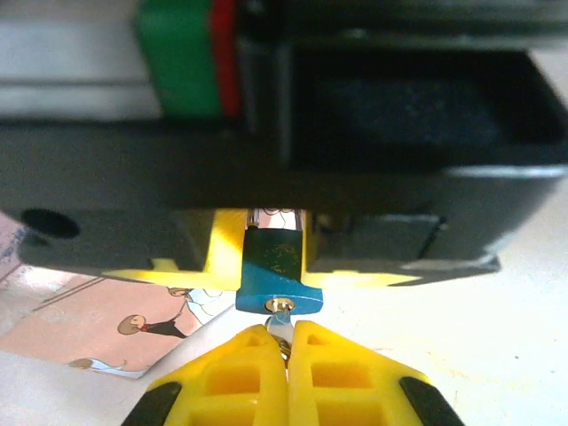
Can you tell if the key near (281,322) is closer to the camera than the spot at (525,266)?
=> yes
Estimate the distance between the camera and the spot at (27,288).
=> 110 mm
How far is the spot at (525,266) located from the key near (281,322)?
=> 92 mm
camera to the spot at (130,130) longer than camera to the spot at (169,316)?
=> no
